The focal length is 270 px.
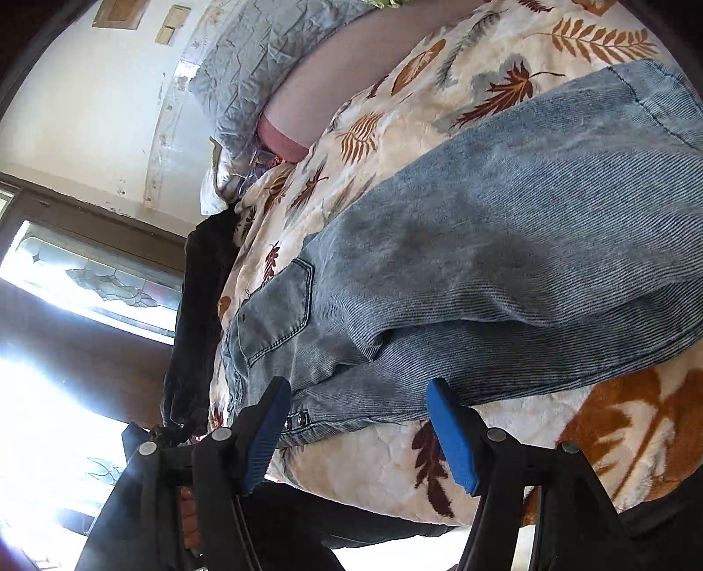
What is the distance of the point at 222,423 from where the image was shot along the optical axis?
447mm

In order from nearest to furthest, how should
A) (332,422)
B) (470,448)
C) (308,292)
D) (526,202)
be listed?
(470,448)
(526,202)
(332,422)
(308,292)

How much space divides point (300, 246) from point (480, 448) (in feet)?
1.206

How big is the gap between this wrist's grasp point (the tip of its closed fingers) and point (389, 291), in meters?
0.052

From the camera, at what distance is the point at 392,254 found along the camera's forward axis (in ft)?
0.524

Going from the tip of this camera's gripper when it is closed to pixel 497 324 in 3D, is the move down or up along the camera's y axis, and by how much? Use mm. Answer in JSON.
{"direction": "up", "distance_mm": 29}

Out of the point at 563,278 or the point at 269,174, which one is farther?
the point at 269,174

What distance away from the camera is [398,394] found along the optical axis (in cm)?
15.4

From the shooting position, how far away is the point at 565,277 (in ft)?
0.304

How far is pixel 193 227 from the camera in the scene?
4.081 ft

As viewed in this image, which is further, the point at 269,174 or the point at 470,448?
the point at 269,174

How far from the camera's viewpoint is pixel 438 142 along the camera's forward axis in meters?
0.208

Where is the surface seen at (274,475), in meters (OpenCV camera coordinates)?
(-0.109, 0.220, 0.301)

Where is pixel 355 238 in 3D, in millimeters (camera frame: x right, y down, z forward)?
(-1, -51, 189)

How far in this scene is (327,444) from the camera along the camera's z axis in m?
0.212

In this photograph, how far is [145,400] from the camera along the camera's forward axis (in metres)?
0.847

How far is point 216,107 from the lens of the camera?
0.509m

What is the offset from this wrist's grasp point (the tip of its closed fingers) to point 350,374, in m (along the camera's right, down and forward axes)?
(-0.005, 0.010, 0.064)

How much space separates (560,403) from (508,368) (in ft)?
0.109

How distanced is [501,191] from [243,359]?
31.5cm

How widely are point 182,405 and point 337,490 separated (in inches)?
21.90

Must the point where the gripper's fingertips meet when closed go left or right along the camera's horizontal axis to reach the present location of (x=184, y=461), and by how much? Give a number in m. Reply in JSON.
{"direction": "left", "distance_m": 0.056}

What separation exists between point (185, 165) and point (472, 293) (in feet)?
4.261

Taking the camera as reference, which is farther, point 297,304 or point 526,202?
point 297,304

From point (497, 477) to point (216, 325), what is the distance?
725mm

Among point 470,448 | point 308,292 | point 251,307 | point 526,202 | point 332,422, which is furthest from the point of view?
point 251,307

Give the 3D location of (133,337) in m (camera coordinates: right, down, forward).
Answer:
(-0.988, 0.123, 0.893)
